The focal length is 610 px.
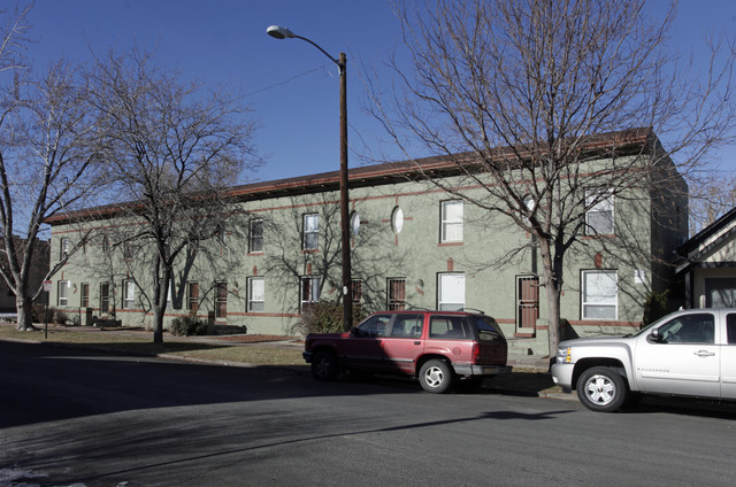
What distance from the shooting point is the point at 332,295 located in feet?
83.0

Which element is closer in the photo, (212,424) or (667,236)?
(212,424)

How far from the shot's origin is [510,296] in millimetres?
20736

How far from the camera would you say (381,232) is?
24.0 metres

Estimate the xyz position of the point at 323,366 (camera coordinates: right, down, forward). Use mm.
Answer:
(-1020, 2847, 14049)

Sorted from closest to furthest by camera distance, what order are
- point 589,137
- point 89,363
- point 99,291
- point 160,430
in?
1. point 160,430
2. point 589,137
3. point 89,363
4. point 99,291

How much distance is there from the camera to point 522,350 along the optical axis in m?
20.0

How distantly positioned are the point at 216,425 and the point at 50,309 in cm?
3230

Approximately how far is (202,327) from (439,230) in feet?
39.8

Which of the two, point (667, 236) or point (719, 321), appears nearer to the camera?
point (719, 321)

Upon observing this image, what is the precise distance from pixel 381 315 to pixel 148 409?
566 centimetres

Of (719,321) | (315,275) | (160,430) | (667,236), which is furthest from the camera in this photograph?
(315,275)

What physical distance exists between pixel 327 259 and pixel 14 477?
19.7 metres

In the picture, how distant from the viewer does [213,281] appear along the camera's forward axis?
2939cm

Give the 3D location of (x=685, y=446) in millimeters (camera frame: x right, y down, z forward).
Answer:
(4063, 2594, 7799)

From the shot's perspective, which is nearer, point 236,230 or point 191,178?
point 191,178

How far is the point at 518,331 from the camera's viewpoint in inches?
804

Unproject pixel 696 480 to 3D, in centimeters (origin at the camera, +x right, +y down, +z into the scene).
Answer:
(330, 239, 614)

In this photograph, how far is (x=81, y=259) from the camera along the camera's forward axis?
120ft

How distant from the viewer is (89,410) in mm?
9455

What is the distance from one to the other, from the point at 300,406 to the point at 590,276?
12.6m

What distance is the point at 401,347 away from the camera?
12.9m

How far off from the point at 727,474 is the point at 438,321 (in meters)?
6.74
